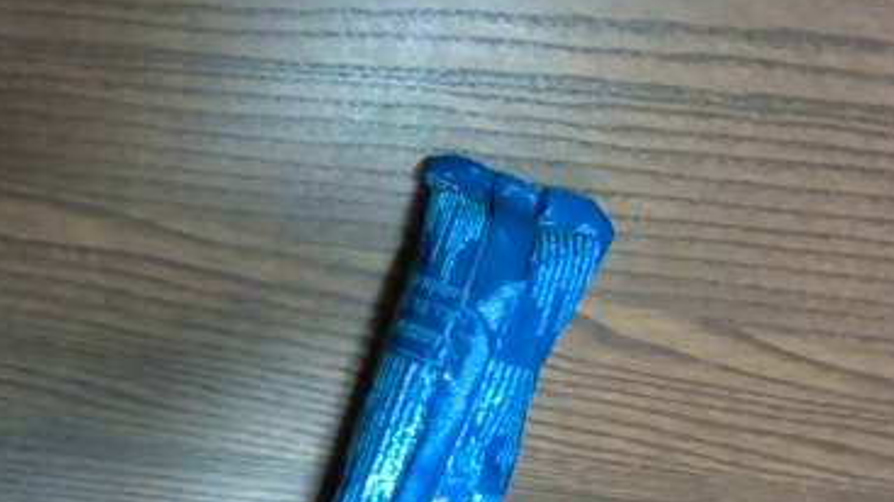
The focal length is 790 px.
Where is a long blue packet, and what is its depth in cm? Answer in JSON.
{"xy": [517, 235], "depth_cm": 23.7}
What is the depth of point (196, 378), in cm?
25.0
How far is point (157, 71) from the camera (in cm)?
22.1
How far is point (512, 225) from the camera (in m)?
0.238
